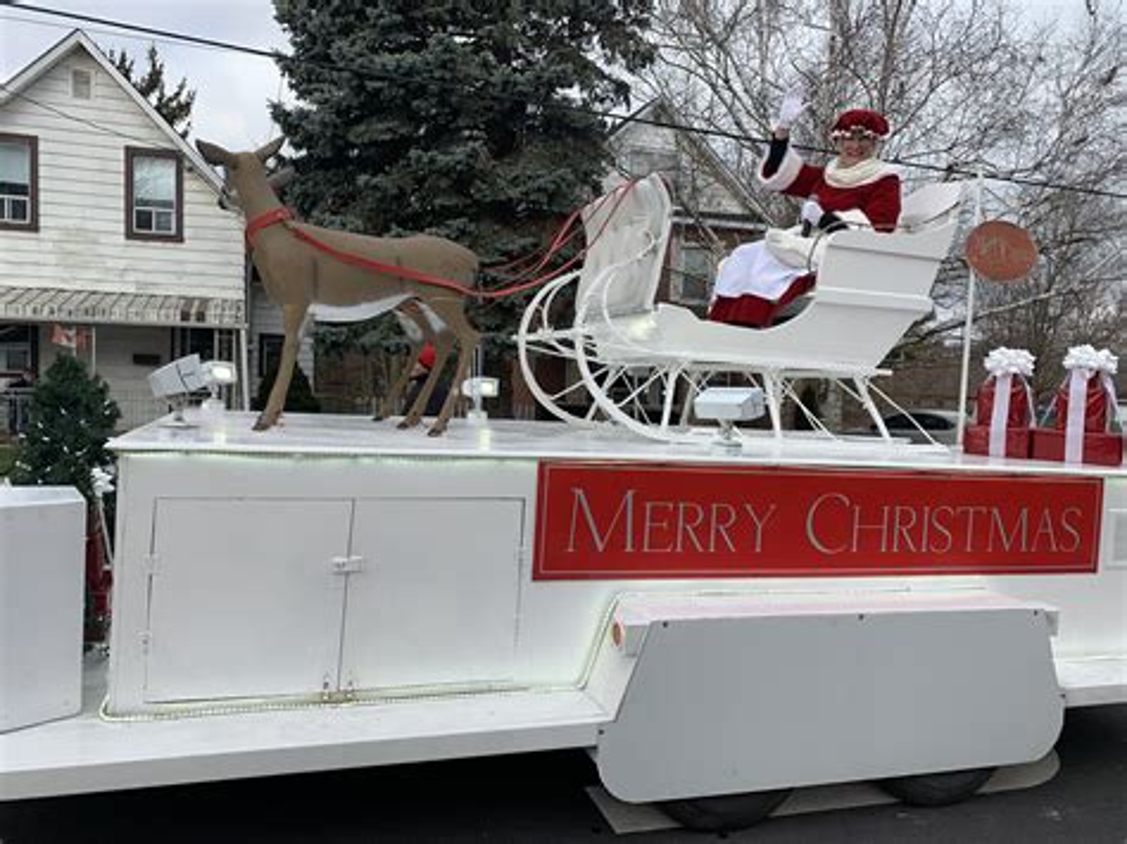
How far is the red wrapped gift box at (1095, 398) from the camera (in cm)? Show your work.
Edge pixels: (1054, 408), (1116, 408)
Real size ≈ 29.1 cm
Size in pixels = 1116 − 1054 = 62 px
Focal length ≈ 980 px
Depth = focal length × real size ÷ size in pixels = 980 × 29.1 ÷ 62 = 460.0 cm
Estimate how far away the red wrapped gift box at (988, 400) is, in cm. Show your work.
Edge pixels: (974, 401), (1030, 401)
Real size ≈ 28.3 cm
Size in pixels = 1030 − 974 = 56 px
Depth = focal length × real size ÷ size in pixels = 980 × 28.3 ÷ 56 = 495.2 cm
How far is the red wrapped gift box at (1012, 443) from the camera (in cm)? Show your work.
Edge pixels: (963, 439), (1031, 443)
Real size ≈ 34.4 cm
Size in pixels = √((1031 − 963)² + (443 − 439)²) = 68 px
Depth = focal length × real size ÷ size in pixels = 980 × 34.4 ÷ 68 = 495.8 cm
